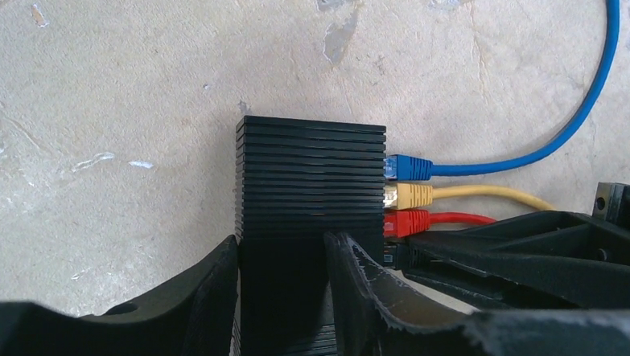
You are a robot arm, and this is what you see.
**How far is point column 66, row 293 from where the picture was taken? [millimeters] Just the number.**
142

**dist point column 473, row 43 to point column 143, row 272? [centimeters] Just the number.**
22.2

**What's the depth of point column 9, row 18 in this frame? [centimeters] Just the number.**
13.9

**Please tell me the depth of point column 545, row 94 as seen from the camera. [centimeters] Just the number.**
23.1

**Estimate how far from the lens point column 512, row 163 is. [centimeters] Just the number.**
21.3

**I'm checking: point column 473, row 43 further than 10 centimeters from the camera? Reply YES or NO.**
YES.

